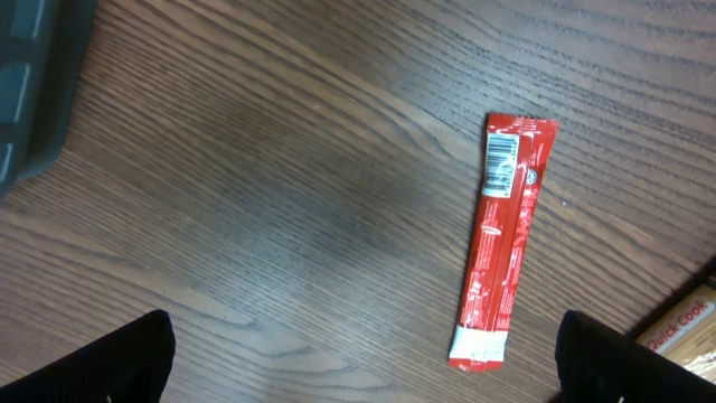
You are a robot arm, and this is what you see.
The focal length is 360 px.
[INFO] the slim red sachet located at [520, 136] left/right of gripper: right
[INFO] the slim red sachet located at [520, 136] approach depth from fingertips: 11 cm
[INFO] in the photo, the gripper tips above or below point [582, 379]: above
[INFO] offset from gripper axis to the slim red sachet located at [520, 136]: right by 8 cm, up by 2 cm
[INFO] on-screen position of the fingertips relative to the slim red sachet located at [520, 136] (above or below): below
